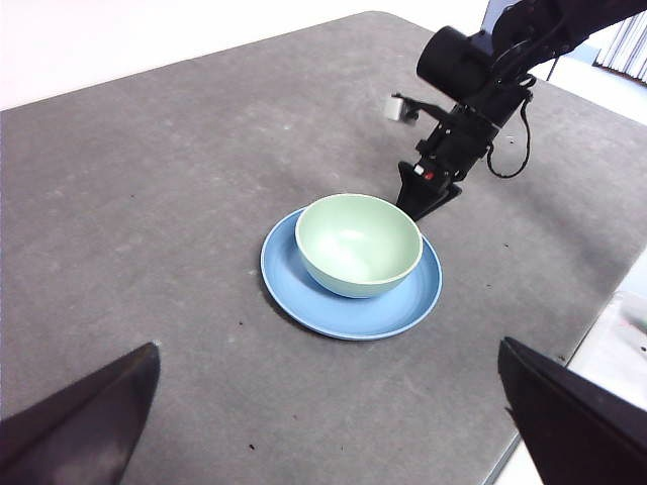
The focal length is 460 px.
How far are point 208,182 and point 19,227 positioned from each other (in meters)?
0.219

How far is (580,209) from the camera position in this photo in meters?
0.656

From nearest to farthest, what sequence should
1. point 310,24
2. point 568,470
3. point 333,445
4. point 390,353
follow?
1. point 568,470
2. point 333,445
3. point 390,353
4. point 310,24

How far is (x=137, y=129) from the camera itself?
2.230ft

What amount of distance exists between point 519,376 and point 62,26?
0.786 metres

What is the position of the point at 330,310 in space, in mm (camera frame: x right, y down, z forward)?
(-1, 70, 478)

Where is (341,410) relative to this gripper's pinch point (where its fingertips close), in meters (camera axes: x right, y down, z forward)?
(0.008, 0.120, 0.286)

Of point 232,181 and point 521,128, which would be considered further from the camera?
point 521,128

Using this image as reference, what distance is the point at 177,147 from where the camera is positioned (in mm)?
660

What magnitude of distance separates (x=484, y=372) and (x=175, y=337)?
11.95 inches

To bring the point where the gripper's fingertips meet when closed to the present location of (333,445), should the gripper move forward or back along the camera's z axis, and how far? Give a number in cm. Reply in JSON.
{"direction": "forward", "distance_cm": 26.5}

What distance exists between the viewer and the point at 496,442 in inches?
15.97

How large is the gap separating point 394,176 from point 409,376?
0.321 metres

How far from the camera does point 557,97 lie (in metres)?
0.904

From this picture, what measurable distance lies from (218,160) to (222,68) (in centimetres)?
28.2

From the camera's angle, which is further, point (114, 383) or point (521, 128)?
point (521, 128)

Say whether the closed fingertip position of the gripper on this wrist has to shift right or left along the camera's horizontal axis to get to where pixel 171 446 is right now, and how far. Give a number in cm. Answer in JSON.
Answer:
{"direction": "left", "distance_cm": 13.1}

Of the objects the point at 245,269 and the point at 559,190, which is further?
the point at 559,190

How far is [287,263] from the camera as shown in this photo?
518 millimetres

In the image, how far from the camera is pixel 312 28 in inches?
39.83

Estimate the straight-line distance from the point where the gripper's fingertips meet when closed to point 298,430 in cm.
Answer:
30.1

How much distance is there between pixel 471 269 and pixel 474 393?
0.164 m

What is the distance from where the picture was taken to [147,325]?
0.450 m

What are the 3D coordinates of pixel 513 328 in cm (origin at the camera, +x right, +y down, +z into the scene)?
(19.5, 9.2, 49.6)

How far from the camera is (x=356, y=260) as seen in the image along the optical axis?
53.1 cm

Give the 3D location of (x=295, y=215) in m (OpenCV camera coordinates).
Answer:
(-0.043, -0.033, 0.556)

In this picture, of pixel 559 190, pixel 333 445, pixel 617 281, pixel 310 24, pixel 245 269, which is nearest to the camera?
pixel 333 445
